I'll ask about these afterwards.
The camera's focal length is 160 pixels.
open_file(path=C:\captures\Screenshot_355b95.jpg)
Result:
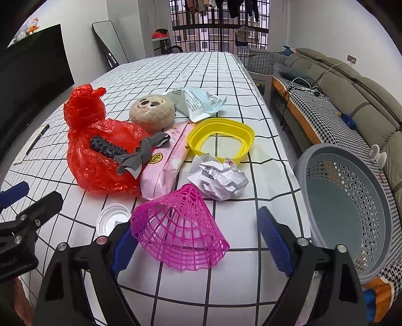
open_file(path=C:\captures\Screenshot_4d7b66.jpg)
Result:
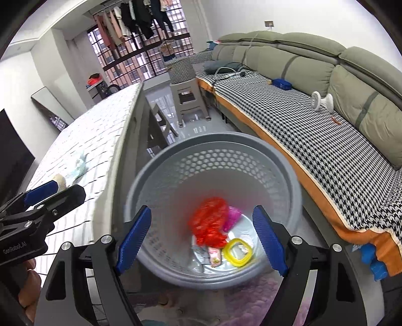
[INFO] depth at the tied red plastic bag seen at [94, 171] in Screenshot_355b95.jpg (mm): 120
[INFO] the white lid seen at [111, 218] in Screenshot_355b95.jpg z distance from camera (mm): 128
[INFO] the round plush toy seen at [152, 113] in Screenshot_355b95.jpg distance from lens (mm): 186
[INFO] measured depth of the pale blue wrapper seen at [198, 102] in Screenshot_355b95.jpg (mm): 212
